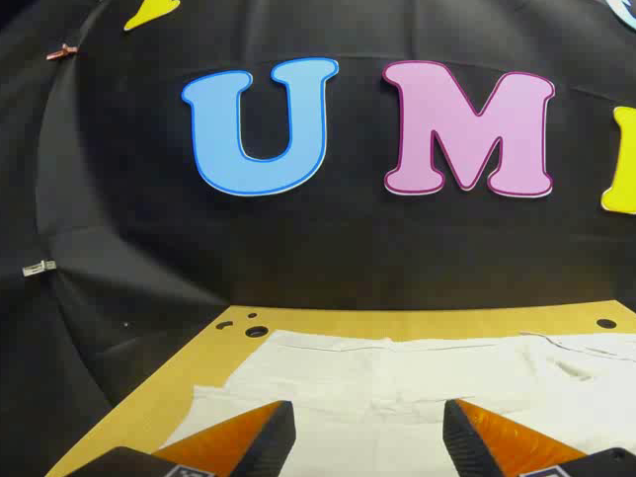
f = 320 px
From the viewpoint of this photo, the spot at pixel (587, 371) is 30.6 centimetres away.
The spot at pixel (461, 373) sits 40.3 centimetres from the camera.
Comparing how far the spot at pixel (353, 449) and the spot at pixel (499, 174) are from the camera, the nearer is the spot at pixel (353, 449).
